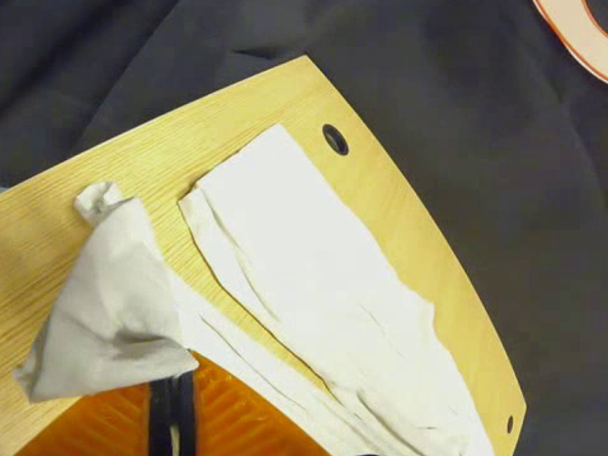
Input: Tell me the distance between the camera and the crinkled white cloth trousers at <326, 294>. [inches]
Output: 15.4 inches.
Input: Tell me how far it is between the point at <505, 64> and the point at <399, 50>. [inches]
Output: 6.9 inches.
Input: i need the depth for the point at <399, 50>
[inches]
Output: 22.7 inches.
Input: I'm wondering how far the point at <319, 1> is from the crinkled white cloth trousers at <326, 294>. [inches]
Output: 17.4 inches.
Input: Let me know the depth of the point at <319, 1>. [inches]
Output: 19.6 inches.
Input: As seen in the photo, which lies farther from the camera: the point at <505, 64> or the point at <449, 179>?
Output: The point at <449, 179>.
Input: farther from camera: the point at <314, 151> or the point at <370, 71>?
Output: The point at <370, 71>.
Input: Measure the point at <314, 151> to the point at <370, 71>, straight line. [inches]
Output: 9.6 inches.
